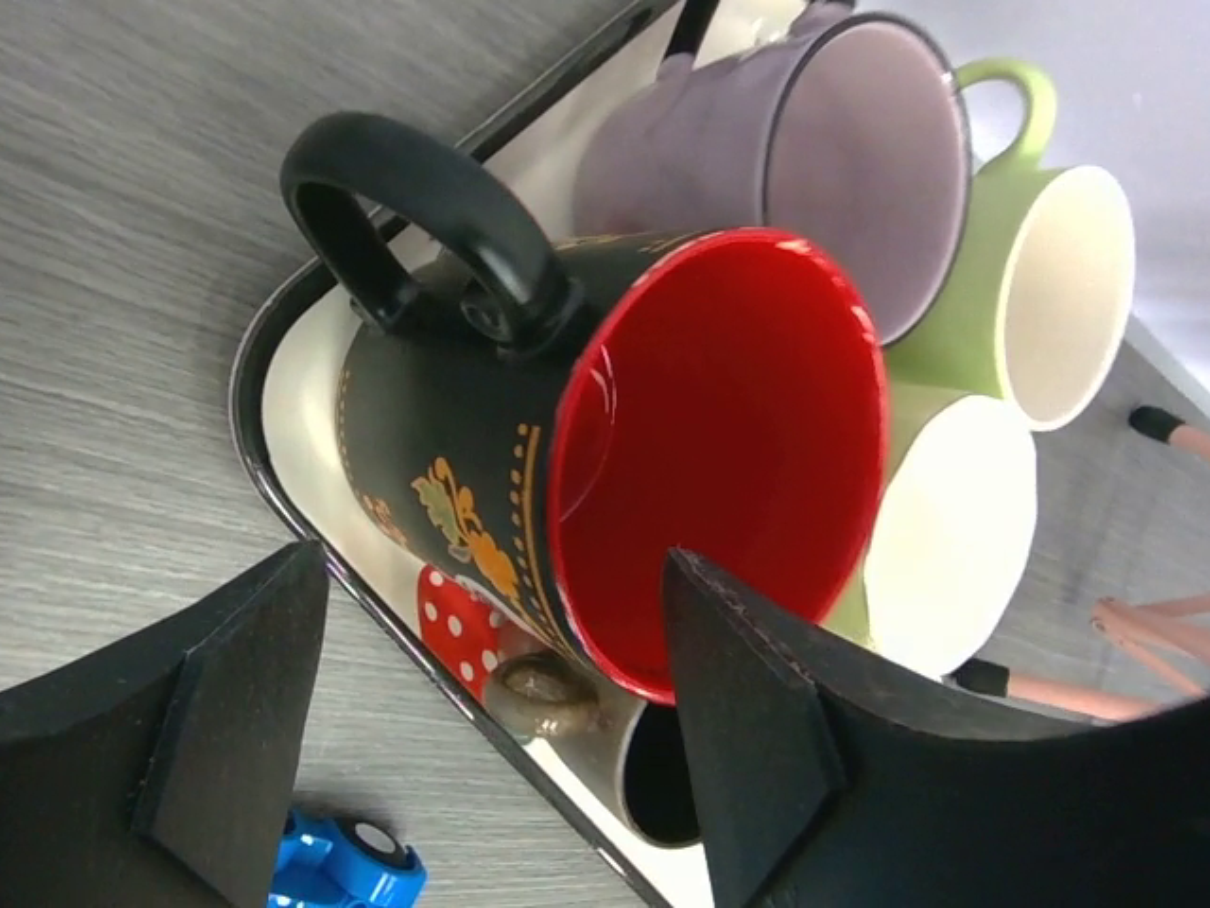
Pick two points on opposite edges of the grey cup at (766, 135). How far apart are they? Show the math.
Physical size ≈ 10.4 cm
Edges: (642, 91), (964, 206)
Size in the image = √((964 - 642)² + (206 - 91)²) = 342 px
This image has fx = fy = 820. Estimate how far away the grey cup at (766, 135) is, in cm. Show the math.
Depth = focal length × physical size / size in the image = 820 × 10.4 / 342 = 24.9 cm
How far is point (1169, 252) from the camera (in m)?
0.438
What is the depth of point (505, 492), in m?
0.160
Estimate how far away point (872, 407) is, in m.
0.195
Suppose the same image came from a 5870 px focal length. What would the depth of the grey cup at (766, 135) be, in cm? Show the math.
Depth = focal length × physical size / size in the image = 5870 × 10.4 / 342 = 178.5 cm
